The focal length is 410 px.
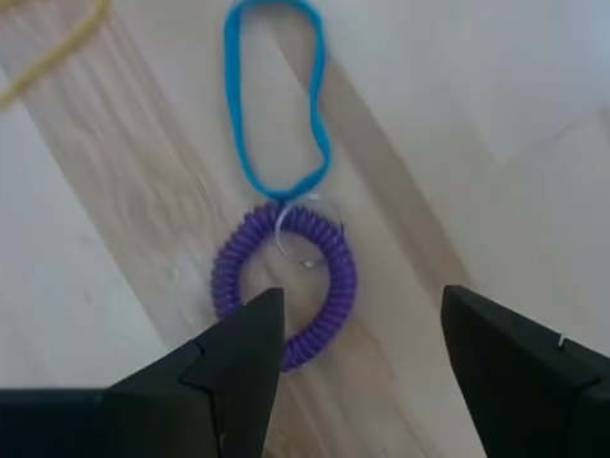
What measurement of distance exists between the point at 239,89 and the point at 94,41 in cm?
5.6

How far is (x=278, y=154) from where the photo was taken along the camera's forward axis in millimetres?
147

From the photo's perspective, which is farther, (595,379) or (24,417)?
(595,379)

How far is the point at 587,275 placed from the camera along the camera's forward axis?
0.137 m

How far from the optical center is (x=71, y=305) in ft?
0.503

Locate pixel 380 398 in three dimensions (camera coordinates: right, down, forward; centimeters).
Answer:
(2.7, 6.0, 14.3)

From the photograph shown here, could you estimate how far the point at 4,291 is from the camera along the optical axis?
0.156 m

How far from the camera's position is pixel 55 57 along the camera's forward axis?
15.4 cm

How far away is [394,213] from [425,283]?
27 millimetres

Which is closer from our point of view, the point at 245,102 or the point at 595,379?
the point at 595,379

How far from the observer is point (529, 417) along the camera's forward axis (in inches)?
2.62

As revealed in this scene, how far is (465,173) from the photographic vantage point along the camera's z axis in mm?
141

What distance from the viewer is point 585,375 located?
0.192 ft

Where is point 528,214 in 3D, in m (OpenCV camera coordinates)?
(0.078, -0.005, 0.139)

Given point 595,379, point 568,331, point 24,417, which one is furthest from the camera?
point 568,331

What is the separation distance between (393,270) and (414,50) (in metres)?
0.078

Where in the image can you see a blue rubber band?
(277, 108)

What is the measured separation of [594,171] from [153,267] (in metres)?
0.159
